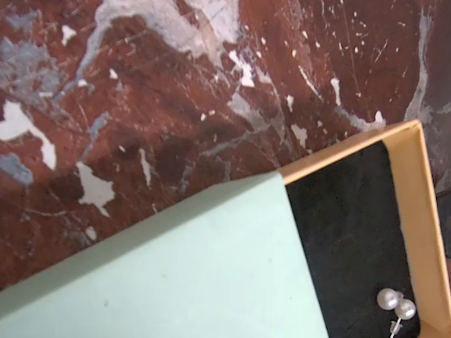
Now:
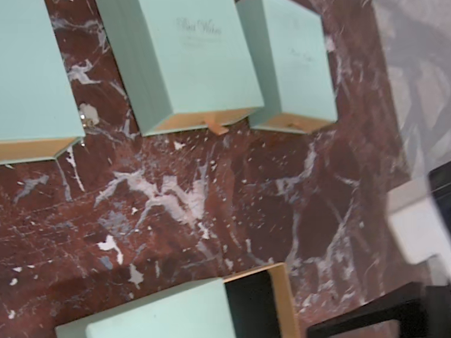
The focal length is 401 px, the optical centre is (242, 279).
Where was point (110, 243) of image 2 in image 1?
[18, 122]
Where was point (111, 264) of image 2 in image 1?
[28, 172]
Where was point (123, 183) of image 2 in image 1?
out of view
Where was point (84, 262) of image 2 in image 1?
out of view
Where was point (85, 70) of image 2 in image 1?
out of view
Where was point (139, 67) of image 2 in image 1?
out of view
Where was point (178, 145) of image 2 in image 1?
out of view
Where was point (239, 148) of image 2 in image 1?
out of view
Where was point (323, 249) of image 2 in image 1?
out of view
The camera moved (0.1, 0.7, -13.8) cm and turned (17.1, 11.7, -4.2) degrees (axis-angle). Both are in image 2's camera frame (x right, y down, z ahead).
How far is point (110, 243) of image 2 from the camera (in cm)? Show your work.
Same point in image 1: (18, 122)
Lens distortion: small, but non-square pixels can throw off triangulation
Depth ≈ 23.4 cm
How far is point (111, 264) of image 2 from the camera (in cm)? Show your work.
Same point in image 1: (28, 172)
Lens distortion: small, but non-square pixels can throw off triangulation
Depth ≈ 23.3 cm
